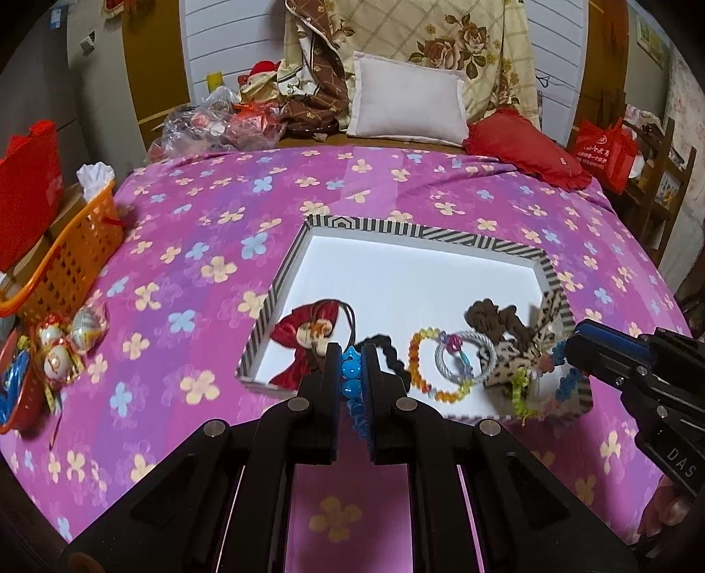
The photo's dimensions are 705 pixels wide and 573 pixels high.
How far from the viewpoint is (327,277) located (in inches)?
12.45

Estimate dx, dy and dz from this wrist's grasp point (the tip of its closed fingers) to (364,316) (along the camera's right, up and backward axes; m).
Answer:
(0.017, 0.006, -0.150)

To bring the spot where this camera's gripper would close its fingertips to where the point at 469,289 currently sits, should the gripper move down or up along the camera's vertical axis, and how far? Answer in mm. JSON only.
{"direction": "up", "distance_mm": 33}

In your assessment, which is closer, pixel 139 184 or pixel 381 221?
pixel 381 221

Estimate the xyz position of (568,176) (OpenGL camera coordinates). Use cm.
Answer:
(62.2, 31.6, -53.2)

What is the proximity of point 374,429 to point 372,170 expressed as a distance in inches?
20.43

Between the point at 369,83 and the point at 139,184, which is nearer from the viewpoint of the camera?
the point at 139,184

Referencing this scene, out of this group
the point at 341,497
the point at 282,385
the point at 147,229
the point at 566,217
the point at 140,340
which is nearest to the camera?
the point at 341,497

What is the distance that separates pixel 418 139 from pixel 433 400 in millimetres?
794

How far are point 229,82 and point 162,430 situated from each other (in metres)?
1.190

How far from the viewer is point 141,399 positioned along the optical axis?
20.8 centimetres

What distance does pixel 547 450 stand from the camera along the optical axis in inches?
6.78

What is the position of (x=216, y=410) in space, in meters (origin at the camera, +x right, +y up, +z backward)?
(-0.122, -0.113, -0.211)

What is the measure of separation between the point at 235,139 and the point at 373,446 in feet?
2.866

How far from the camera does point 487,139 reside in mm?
666

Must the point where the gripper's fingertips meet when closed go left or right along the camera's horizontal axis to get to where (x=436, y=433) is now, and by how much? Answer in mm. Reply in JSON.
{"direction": "right", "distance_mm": 25}

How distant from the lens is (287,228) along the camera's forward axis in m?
0.381

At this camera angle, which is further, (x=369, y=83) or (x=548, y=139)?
(x=369, y=83)

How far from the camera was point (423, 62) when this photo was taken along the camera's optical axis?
726 millimetres

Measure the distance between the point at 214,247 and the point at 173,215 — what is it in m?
0.170

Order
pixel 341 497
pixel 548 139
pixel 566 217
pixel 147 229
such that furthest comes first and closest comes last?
1. pixel 548 139
2. pixel 566 217
3. pixel 147 229
4. pixel 341 497

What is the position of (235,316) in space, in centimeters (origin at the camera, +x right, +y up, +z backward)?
(-12.5, -3.1, -28.2)

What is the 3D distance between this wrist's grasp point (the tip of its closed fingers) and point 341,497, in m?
0.134

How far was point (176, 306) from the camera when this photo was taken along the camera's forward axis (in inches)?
11.37

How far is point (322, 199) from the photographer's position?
1.444 feet

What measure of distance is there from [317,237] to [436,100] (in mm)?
749

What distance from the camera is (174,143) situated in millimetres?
588
